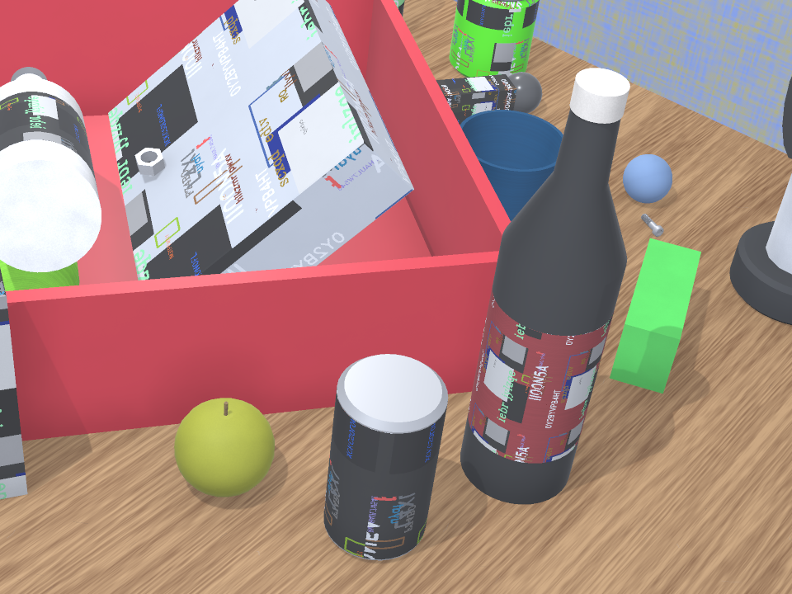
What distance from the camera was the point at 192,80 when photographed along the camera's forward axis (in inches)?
41.77

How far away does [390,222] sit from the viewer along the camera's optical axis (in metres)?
1.11

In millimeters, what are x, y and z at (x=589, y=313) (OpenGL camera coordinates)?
(114, -9, -788)

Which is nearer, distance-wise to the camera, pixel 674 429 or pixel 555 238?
pixel 555 238

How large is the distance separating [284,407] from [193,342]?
0.09 m

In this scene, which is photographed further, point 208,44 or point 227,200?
point 208,44

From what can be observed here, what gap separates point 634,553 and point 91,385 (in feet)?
1.21

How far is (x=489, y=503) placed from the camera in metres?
0.89

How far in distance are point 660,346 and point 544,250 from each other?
0.23m

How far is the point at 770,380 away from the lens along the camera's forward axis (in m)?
1.01

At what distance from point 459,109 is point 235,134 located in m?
0.24

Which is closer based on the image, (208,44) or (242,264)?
(242,264)

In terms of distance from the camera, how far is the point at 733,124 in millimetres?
1394

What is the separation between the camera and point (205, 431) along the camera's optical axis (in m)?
0.84

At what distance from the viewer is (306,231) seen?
3.002ft

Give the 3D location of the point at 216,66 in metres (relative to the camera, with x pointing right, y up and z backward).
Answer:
(-0.141, 0.181, -1.049)

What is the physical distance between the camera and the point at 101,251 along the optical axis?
3.429ft
